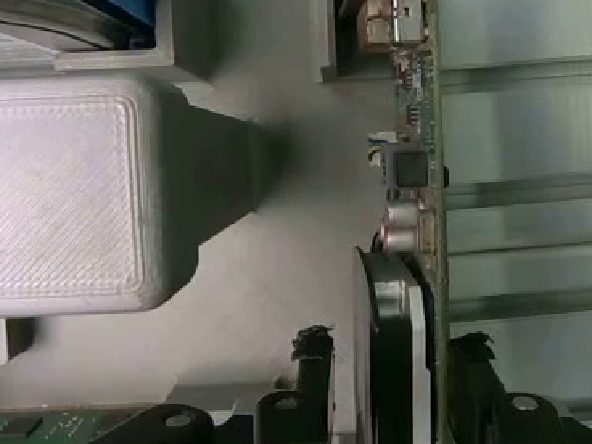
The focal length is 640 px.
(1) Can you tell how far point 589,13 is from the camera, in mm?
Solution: 201 mm from the camera.
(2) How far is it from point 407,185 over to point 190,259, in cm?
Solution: approx 6.9 cm
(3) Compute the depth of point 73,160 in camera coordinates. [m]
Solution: 0.074 m.
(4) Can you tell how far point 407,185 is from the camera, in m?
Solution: It's about 0.141 m away.
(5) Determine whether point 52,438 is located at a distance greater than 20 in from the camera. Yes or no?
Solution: no
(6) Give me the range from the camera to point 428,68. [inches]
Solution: The depth is 5.1 in.
